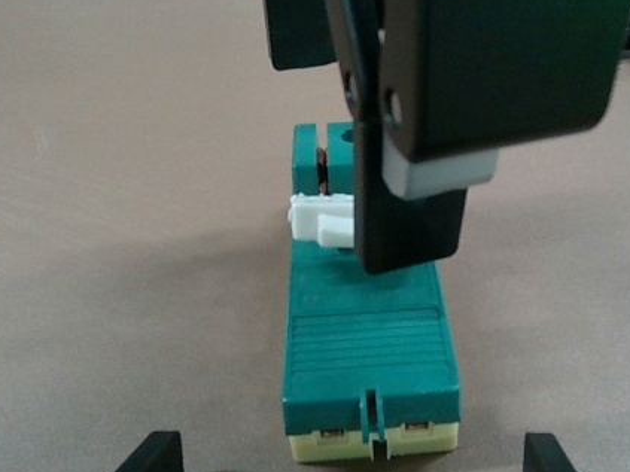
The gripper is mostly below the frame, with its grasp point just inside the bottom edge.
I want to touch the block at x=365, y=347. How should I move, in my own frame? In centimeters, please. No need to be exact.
right 0 / up 4 / back 1
